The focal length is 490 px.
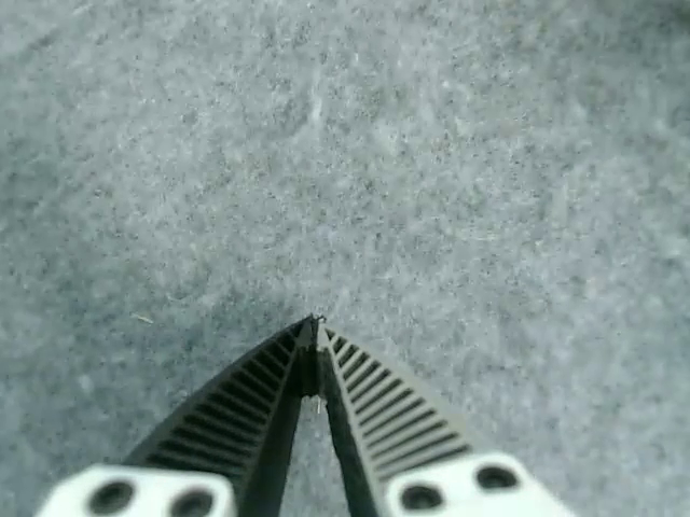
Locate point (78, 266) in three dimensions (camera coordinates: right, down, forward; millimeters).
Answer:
(-81, 3, 148)

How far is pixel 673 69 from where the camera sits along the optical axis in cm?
14.0

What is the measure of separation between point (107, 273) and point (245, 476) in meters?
0.09

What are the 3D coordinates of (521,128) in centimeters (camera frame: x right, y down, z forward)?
(5.1, -3.7, 14.1)

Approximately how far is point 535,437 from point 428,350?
36mm

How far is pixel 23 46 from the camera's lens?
0.16m

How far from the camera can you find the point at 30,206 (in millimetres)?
152

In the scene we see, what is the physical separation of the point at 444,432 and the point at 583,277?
0.07 meters

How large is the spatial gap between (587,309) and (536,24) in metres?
0.08

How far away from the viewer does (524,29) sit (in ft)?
0.47

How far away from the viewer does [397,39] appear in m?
0.15

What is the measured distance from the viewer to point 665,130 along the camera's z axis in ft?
0.45

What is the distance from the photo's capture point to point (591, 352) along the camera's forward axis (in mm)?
133

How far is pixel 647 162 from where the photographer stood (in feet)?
0.45

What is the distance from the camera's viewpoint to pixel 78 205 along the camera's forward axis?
15.0cm

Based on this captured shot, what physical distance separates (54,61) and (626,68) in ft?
0.58

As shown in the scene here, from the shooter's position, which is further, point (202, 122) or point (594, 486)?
point (202, 122)

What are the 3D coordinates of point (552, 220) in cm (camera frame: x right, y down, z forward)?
(5.9, -1.1, 13.8)

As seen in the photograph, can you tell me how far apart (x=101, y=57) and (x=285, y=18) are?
60mm
